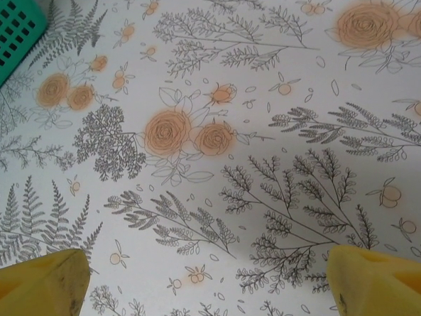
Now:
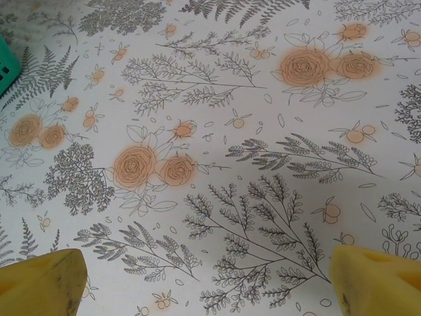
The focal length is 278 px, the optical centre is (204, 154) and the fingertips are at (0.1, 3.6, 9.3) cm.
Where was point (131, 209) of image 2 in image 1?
[164, 178]
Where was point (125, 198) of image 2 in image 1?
[157, 165]
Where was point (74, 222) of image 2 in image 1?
[104, 188]
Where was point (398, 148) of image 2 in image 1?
out of view
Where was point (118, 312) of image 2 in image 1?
[150, 282]
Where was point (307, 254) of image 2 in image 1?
[358, 239]
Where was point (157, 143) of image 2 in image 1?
[193, 108]
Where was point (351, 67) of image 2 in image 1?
out of view
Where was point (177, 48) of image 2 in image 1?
[215, 2]
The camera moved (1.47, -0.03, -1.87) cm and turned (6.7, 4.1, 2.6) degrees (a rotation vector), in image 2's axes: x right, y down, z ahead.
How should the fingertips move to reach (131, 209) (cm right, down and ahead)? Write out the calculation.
Match in image 1: (164, 178)
Lens distortion: small
Without the rotation = (164, 178) rotated by (-6.7, -4.1, -2.6) degrees = (144, 214)
Shift in x = 144 − 131 = 13 px
Pixels from centre = 144 − 204 = -60 px
Depth = (focal length × move right − pixels from centre × move ahead) / shift = (278 × 1.47 − (-60) × (-1.87)) / 13 = (408.66 − 112.2) / 13 = 296.46 / 13 = 22.8 cm
Right of the camera = (x − centre x) × depth / focal length = (131 − 204) × 22.8 / 278 = -6.0 cm
Down from the camera = (y − centre y) × depth / focal length = (209 − 154) × 22.8 / 278 = 4.5 cm
Offset = (right, down, depth) − fingertips = (-6.0, 4.5, 22.8) − (0.1, 3.6, 9.3) = (-6.1, 0.9, 13.5) cm
Would closing now pinch that exact spot? no
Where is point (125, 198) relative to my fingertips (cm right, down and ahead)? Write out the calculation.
Match in image 1: (157, 165)
Lens distortion: small
Without the rotation = (157, 165) rotated by (-6.7, -4.1, -2.6) degrees = (137, 201)
Shift in x = 137 − 125 = 12 px
Pixels from centre = 137 − 204 = -67 px
Depth = (focal length × move right − pixels from centre × move ahead) / shift = (278 × 1.47 − (-67) × (-1.87)) / 12 = (408.66 − 125.29) / 12 = 283.37 / 12 = 23.6 cm
Right of the camera = (x − centre x) × depth / focal length = (125 − 204) × 23.6 / 278 = -6.7 cm
Down from the camera = (y − centre y) × depth / focal length = (198 − 154) × 23.6 / 278 = 3.7 cm
Offset = (right, down, depth) − fingertips = (-6.7, 3.7, 23.6) − (0.1, 3.6, 9.3) = (-6.8, 0.1, 14.3) cm
Would closing now pinch that exact spot? no
